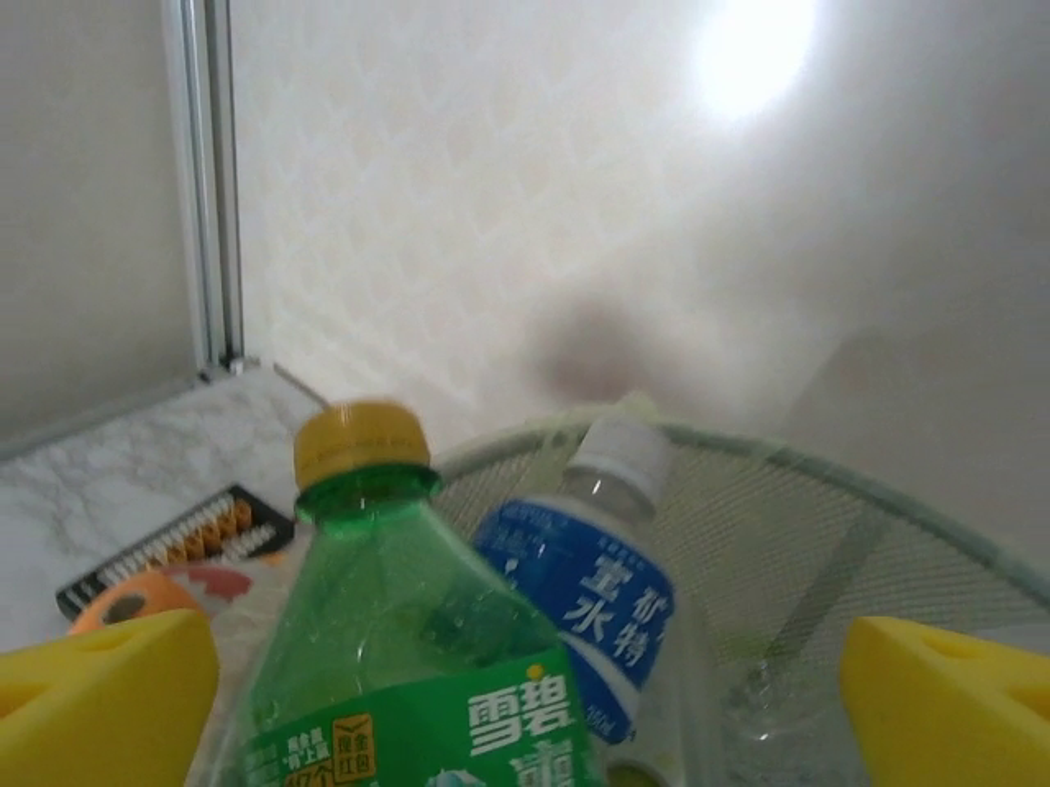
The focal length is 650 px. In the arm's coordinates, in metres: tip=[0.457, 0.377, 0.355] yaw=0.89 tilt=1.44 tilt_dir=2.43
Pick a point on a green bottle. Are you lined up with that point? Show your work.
Green bottle: at (412, 656)
Spot straight below the gripper: (505, 716)
Gap right in the picture ≈ -0.016 m
Gap up in the picture ≈ 0.009 m
Picture right, in the arm's axes = (cos(yaw), sin(yaw)) = (cos(0.89), sin(0.89)) = (0.629, 0.777)
Picture up, in the arm's axes = (-sin(yaw), cos(yaw)) = (-0.777, 0.629)
Move = gap right · picture right + gap up · picture up = -0.016 · (0.629, 0.777) + 0.009 · (-0.777, 0.629) = (-0.017, -0.007) m
Target = tip + move = (0.457, 0.377) + (-0.017, -0.007) = (0.440, 0.370) m
Distance to move = √((-0.017)² + (-0.007)²) = 0.018 m
Lined up (within 0.02 m)? 0.018 < 0.02, so yes
